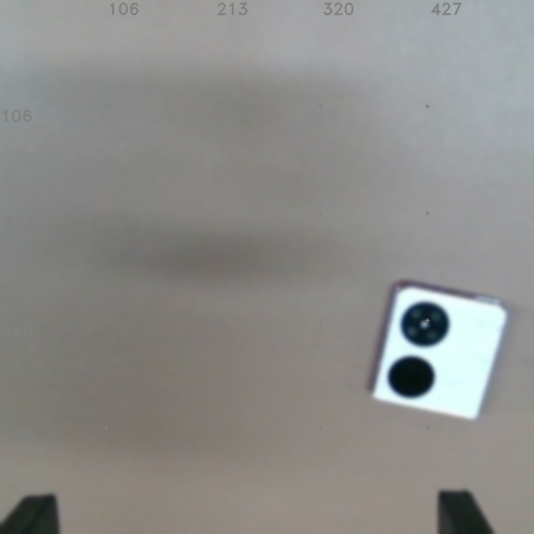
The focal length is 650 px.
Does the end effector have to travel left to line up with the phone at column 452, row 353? no
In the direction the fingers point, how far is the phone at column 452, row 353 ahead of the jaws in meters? about 0.271 metres
